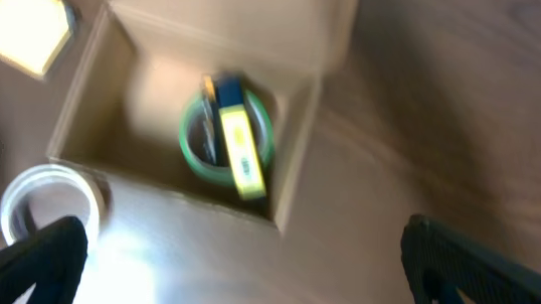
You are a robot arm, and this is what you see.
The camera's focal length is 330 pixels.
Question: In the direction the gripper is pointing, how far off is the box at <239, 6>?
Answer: Roughly 22.6 cm.

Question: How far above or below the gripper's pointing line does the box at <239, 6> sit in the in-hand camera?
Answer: Up: 4.4 cm.

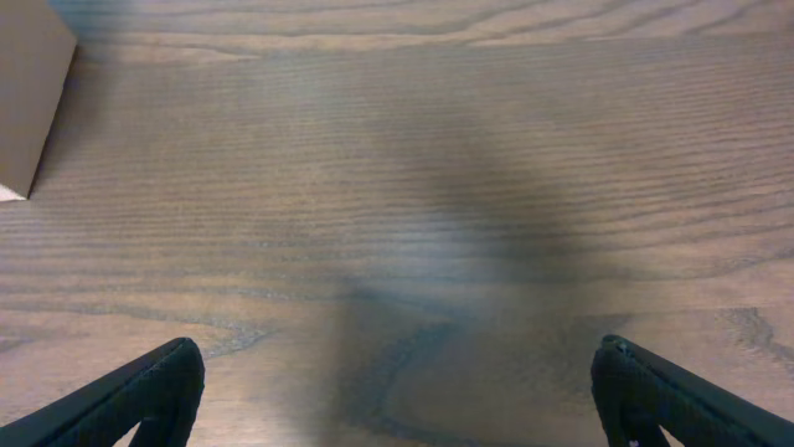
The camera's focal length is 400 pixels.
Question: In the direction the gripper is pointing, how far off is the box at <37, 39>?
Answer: Roughly 19.6 cm.

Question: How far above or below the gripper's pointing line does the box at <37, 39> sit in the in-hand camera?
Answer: Up: 7.1 cm.

